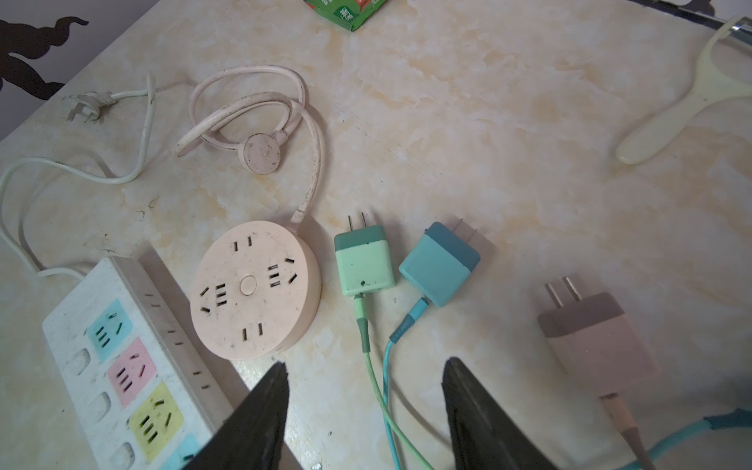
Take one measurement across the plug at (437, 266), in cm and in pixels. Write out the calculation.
Actual size: about 4.7 cm
Edges: (419, 290), (459, 237)
Apparent size = sqrt((459 - 419)^2 + (290 - 237)^2) = 66 px
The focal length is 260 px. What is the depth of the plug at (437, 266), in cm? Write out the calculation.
Distance = focal length * actual size / apparent size = 260 * 4.7 / 66 = 18.5 cm
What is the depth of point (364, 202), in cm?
24.1
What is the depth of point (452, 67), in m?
0.27
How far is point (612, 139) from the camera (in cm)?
21.7
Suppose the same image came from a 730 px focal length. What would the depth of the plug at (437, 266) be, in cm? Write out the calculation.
Distance = focal length * actual size / apparent size = 730 * 4.7 / 66 = 52.0 cm
